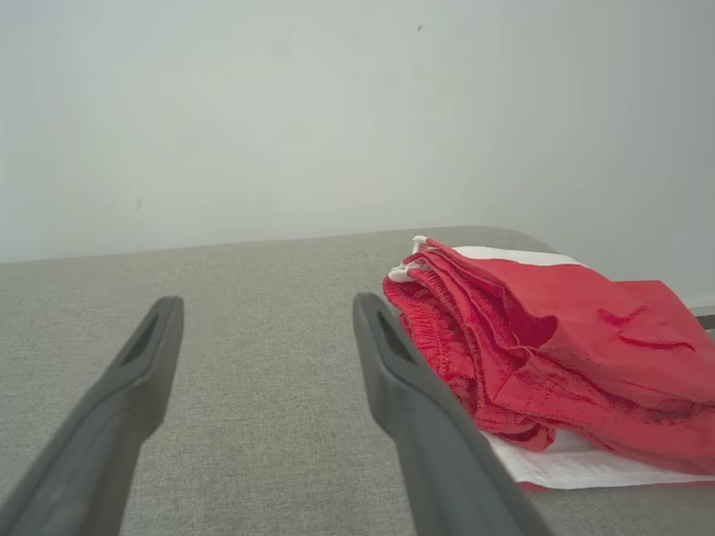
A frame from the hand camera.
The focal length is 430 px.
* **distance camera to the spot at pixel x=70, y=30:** 0.461 metres
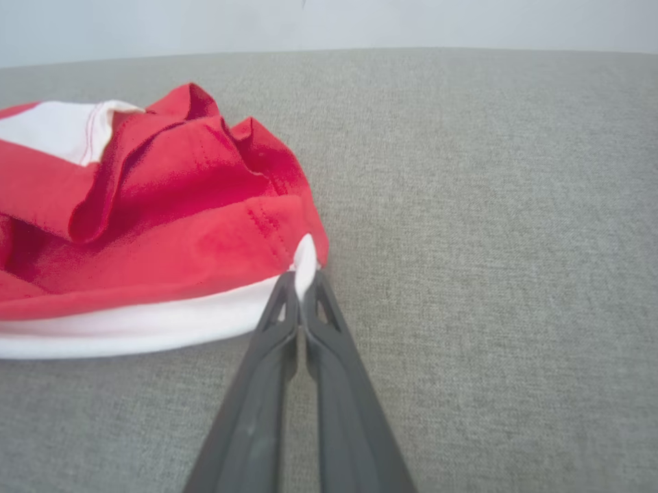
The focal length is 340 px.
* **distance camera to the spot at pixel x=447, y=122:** 0.215 metres
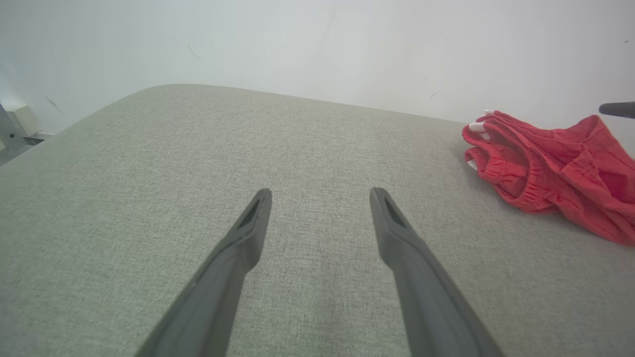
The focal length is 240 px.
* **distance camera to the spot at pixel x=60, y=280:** 0.152 metres
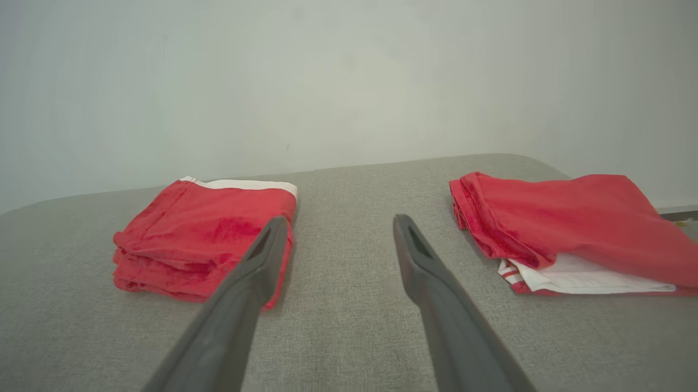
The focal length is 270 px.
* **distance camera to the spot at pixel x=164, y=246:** 0.224 metres
